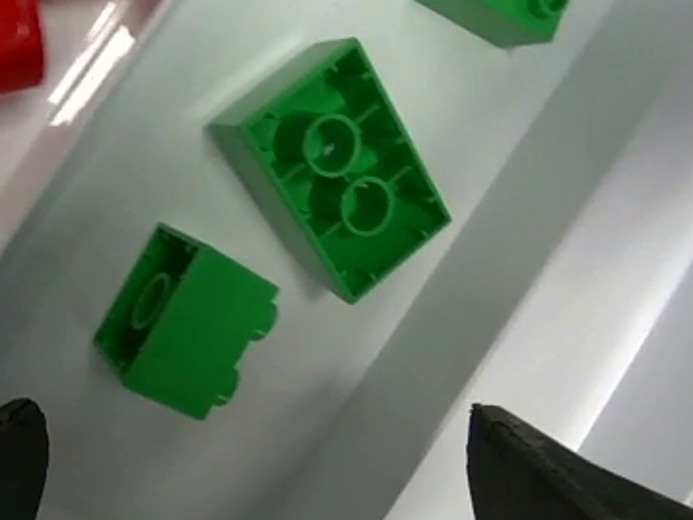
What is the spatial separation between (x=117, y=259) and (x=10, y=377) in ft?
0.114

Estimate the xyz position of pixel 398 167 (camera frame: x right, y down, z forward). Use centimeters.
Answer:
(1.1, -2.0, 17.4)

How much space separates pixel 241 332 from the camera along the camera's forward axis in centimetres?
15.1

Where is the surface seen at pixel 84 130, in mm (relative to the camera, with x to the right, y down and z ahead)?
(-54, -27, 157)

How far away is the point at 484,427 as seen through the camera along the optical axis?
5.40 inches

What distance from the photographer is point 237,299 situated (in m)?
0.149

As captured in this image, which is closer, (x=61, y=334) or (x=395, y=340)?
(x=61, y=334)

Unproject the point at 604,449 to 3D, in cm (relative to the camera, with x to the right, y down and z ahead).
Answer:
(8.4, 6.2, 25.0)

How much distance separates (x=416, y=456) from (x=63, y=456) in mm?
82

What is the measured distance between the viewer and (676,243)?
10.15 inches

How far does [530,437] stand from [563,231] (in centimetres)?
7.6

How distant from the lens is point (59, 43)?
0.152 m

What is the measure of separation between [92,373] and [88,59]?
68 millimetres

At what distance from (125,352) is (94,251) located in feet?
0.081

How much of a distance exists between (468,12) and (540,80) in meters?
0.037

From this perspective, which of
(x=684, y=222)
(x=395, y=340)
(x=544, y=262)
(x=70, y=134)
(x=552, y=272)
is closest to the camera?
(x=70, y=134)

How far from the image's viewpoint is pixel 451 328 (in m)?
0.196

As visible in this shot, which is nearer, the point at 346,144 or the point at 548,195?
the point at 346,144

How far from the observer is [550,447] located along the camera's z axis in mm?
117

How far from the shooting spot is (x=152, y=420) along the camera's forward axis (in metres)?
0.177

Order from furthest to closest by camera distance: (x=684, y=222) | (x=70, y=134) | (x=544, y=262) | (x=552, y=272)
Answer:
(x=684, y=222)
(x=552, y=272)
(x=544, y=262)
(x=70, y=134)

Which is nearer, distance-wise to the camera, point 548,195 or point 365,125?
point 365,125

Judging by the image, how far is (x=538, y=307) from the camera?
233 mm
